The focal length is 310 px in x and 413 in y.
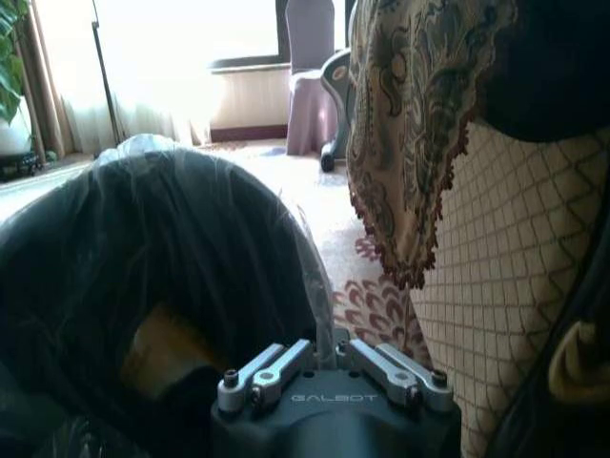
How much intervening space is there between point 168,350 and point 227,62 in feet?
9.58

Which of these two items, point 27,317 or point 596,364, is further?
point 596,364

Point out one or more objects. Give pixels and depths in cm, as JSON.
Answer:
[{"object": "grey-white bag", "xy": [143, 287], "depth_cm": 21.6}]

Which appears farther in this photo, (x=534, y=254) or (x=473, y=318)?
(x=473, y=318)

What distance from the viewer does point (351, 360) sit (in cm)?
17.0

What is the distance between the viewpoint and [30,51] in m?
2.48

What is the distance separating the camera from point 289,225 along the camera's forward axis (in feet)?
0.71

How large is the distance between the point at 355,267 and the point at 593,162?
2.575 feet

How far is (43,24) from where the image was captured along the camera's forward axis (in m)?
2.56

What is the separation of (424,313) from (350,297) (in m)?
0.32

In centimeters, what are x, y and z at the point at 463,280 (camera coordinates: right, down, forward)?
(26.0, 5.6, 51.6)

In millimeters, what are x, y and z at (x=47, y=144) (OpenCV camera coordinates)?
(-2244, -588, 2653)

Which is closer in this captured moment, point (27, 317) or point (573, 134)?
point (27, 317)

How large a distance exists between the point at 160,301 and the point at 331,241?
3.349 feet

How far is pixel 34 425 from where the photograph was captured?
0.19 m

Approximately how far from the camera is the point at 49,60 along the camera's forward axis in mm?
2633

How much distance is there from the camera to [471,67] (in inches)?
9.66

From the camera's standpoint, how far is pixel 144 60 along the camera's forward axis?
2.64 m
